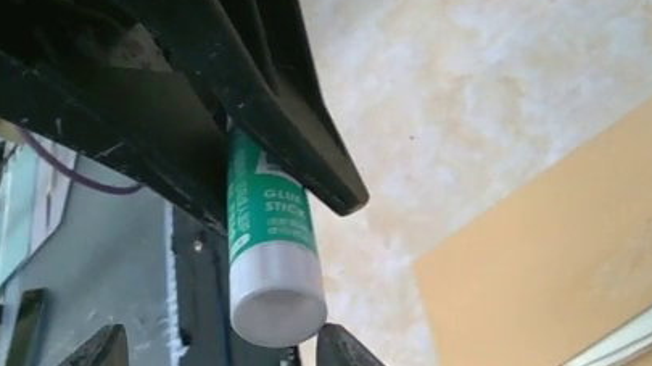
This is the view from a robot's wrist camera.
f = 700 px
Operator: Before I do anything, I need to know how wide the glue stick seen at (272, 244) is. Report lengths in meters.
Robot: Roughly 0.018 meters
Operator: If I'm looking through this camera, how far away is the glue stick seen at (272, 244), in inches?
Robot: Roughly 5.6 inches
